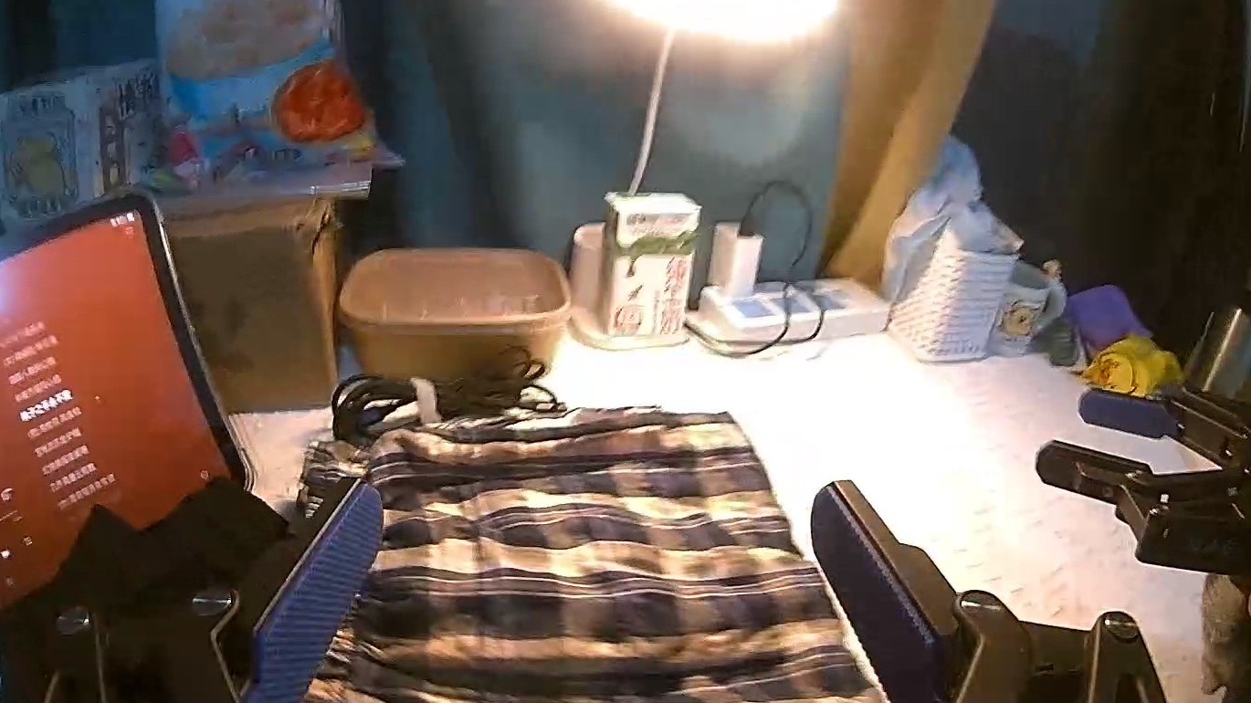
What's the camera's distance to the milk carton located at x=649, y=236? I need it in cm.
Approximately 40.5 cm
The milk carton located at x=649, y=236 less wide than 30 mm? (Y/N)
N
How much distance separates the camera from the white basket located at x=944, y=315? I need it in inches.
Approximately 17.1 in
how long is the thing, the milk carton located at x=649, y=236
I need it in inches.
Approximately 4.4 in
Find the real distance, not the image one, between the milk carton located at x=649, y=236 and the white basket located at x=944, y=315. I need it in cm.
Approximately 27.8 cm
